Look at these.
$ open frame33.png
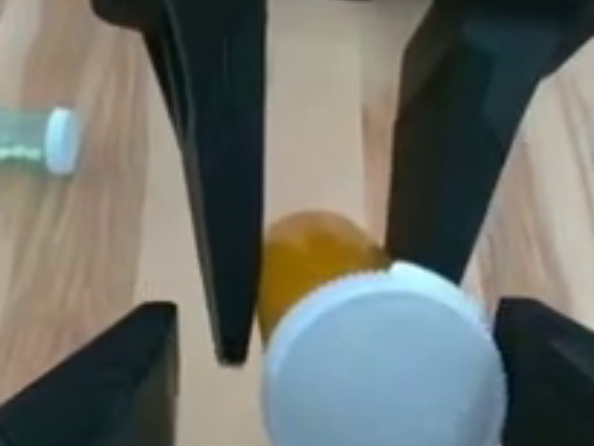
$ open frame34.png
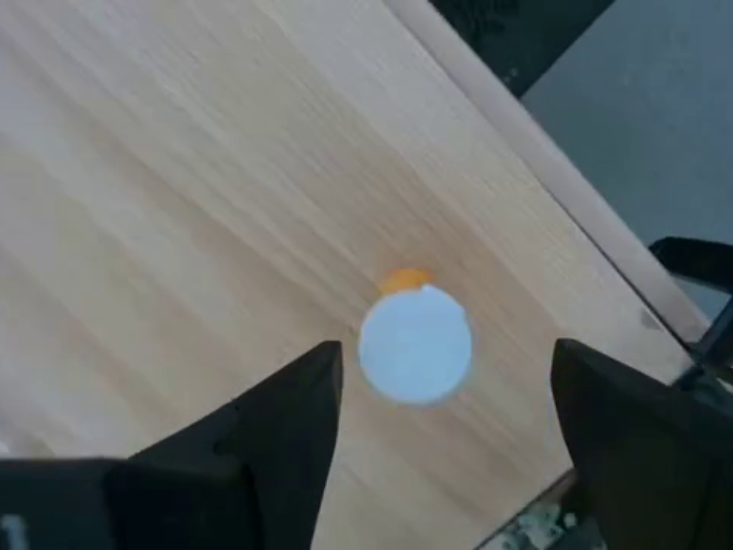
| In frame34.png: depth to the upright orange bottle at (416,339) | 10.9 centimeters |
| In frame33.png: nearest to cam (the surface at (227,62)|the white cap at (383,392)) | The white cap at (383,392) |
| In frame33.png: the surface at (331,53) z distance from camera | 45.2 centimeters |
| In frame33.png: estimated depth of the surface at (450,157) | 14.4 centimeters |
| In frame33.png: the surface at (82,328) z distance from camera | 33.6 centimeters |
